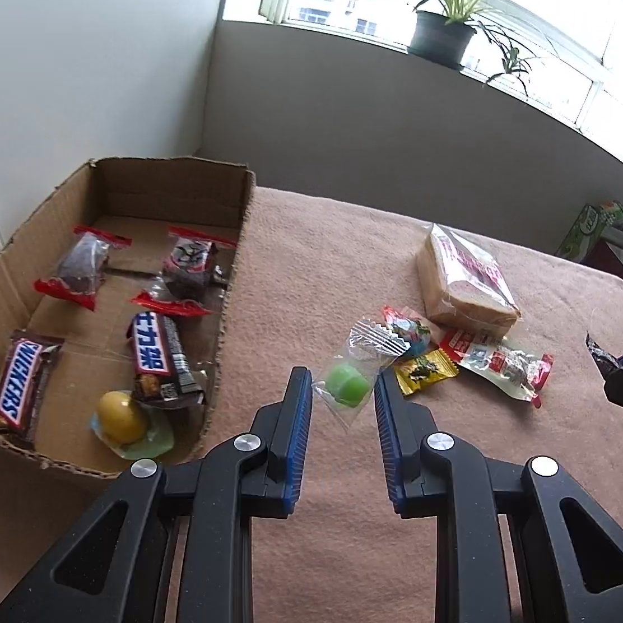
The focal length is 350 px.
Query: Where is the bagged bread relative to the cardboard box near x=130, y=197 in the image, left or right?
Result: Right
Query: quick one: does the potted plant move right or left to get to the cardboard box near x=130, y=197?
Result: Left
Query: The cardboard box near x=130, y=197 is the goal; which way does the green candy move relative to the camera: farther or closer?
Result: Farther
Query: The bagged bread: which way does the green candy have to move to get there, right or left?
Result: Right
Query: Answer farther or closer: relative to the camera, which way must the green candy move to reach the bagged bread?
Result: Farther
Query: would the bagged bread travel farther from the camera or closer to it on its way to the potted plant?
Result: Farther
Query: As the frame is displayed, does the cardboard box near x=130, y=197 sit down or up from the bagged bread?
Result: Up
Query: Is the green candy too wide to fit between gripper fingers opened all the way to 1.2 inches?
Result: No
